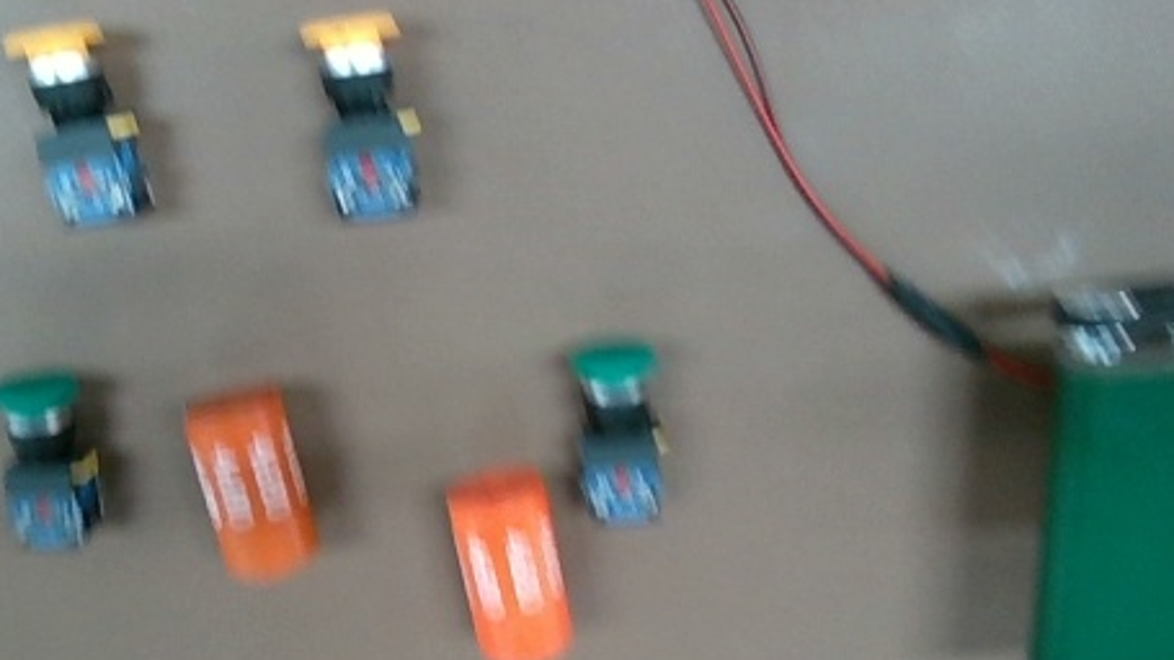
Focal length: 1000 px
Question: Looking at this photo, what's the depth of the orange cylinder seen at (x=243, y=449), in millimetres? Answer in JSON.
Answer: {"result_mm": 442}

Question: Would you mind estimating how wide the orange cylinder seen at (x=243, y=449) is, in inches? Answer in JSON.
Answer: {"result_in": 1.8}

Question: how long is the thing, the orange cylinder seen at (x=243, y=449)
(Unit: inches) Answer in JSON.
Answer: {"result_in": 3.4}

